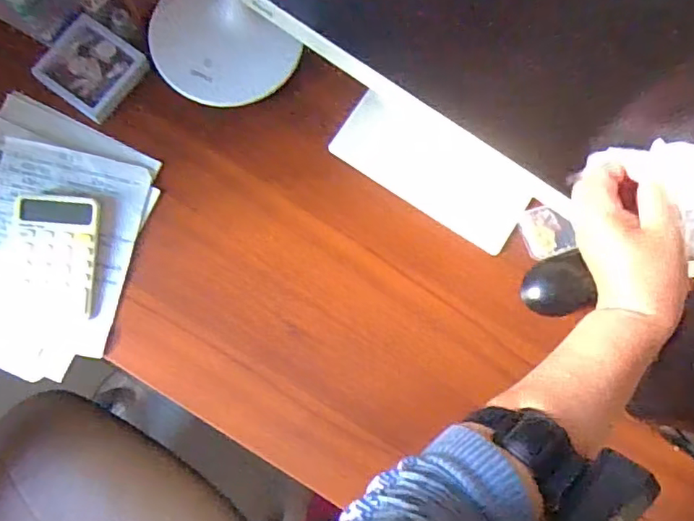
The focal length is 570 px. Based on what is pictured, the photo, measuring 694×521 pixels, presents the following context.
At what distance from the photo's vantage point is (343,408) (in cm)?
59.2

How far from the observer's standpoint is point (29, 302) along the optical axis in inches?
22.71

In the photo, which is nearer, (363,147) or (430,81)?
(430,81)

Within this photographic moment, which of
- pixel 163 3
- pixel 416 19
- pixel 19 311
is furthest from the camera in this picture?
pixel 163 3

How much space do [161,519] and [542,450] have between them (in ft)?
2.34

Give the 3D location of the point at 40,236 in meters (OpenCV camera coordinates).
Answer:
(-0.317, -0.024, 0.582)

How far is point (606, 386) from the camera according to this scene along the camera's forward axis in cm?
38.5

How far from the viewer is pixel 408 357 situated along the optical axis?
60.1 cm

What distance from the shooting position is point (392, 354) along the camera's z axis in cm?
60.3

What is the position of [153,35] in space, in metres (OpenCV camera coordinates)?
(-0.216, -0.251, 0.638)

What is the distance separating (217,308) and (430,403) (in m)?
0.24

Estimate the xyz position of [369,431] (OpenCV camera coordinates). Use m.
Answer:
(0.023, 0.176, 0.586)

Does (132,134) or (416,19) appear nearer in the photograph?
(416,19)

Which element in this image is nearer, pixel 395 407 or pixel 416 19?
pixel 416 19

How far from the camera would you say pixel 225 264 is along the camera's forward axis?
0.60 m

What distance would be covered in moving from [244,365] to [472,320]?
243 millimetres

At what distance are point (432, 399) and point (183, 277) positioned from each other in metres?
0.29

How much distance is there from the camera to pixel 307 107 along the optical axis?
2.110ft

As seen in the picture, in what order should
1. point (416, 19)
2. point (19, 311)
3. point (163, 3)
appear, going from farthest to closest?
point (163, 3)
point (19, 311)
point (416, 19)

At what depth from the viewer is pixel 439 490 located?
0.33m

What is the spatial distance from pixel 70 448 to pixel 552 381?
0.72 m

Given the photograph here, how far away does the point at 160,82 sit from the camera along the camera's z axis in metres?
0.64

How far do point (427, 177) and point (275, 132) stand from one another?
176 millimetres
